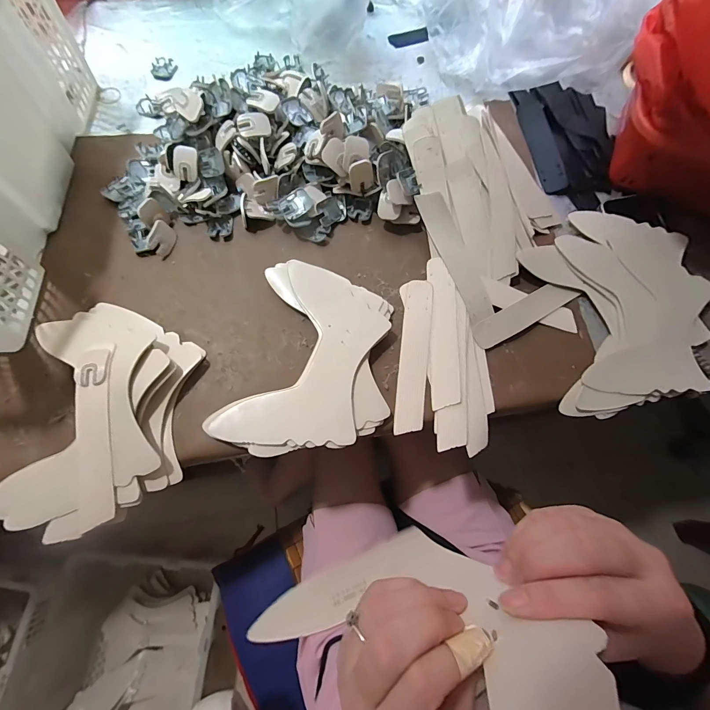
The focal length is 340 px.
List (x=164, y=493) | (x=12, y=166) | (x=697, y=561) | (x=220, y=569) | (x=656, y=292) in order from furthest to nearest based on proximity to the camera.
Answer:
(x=697, y=561), (x=164, y=493), (x=220, y=569), (x=656, y=292), (x=12, y=166)

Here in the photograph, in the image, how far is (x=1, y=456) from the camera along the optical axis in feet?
1.14

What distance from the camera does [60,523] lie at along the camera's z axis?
1.076ft

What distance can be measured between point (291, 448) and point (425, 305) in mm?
227

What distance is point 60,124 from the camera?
17.36 inches

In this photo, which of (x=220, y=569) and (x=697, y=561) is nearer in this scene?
(x=220, y=569)

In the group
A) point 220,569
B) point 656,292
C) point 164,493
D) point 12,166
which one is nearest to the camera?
point 12,166

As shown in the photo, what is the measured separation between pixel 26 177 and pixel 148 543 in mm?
890

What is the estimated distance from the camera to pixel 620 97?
56.0 centimetres

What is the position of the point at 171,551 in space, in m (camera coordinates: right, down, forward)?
(-0.496, 0.533, 0.932)

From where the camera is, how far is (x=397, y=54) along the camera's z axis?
22.70 inches

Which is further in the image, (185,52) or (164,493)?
(164,493)

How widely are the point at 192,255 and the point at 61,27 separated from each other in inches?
13.29

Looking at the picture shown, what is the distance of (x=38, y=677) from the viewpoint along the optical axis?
29.55 inches

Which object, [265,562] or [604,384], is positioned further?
[265,562]

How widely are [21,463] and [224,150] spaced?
411 millimetres

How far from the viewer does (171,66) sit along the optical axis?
1.742 ft

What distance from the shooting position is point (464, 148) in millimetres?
412

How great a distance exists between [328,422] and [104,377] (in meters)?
0.23

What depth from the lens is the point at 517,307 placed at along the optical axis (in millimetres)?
423

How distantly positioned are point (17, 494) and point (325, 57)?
0.70m

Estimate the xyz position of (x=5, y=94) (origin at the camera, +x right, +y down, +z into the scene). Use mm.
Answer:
(-347, -259, 342)

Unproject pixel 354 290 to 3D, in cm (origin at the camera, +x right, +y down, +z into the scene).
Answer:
(-0.1, -7.7, 41.3)
